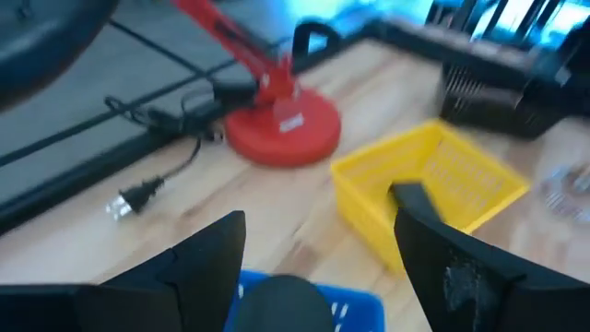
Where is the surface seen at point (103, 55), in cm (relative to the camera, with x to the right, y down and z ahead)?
(-143.5, -83.8, 219.3)

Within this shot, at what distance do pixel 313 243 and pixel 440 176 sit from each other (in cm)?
16.8

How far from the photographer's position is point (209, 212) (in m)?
0.297

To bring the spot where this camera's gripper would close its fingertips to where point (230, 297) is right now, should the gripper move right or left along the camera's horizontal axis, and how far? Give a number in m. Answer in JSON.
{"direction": "left", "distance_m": 0.030}

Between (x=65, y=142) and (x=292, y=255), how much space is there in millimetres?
1686

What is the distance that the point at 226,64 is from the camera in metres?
2.257

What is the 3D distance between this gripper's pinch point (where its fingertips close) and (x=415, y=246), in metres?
0.032

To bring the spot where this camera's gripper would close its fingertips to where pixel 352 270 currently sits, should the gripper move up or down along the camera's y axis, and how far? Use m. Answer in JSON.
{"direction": "down", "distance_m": 0.071}

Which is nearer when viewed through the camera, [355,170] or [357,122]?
[355,170]

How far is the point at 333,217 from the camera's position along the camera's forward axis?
301 mm

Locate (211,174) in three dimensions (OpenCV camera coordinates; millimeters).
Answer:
(-95, 7, 332)

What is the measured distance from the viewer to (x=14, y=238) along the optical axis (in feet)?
0.864

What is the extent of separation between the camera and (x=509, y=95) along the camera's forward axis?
465mm

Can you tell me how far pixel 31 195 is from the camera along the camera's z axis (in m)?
0.282

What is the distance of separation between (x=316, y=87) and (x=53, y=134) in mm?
1678

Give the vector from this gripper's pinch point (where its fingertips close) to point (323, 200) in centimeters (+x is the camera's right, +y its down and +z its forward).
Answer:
(1.7, 1.5, 20.7)

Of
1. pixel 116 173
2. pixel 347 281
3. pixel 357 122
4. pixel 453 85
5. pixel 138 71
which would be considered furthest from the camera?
pixel 138 71

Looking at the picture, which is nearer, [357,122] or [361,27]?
[357,122]

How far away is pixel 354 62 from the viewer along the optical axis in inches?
21.65

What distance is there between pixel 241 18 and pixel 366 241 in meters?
3.005

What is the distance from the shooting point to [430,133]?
329mm

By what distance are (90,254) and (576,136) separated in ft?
2.040

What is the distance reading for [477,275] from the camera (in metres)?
0.066

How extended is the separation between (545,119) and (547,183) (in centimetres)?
8.8

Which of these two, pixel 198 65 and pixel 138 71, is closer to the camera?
pixel 138 71

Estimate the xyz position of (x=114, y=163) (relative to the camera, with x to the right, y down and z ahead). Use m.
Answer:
(-0.196, -0.005, 0.319)

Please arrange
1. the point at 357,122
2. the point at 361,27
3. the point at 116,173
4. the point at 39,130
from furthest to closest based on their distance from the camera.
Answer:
the point at 39,130 > the point at 361,27 > the point at 357,122 > the point at 116,173
